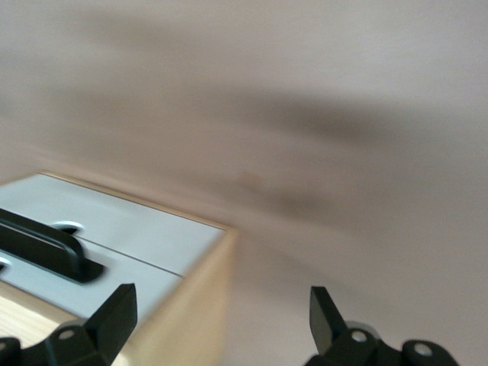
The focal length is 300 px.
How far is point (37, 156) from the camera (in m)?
0.470
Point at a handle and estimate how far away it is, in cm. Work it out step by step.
Pixel: (31, 240)
Edge pixels: (40, 266), (56, 229)
Size in the image = √((56 − 40)² + (266 − 229)²) = 40 px
Physical size ≈ 3.8 cm
Depth = focal length × physical size / size in the image = 300 × 3.8 / 40 = 28.5 cm
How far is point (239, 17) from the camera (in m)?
0.299
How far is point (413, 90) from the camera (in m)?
0.269
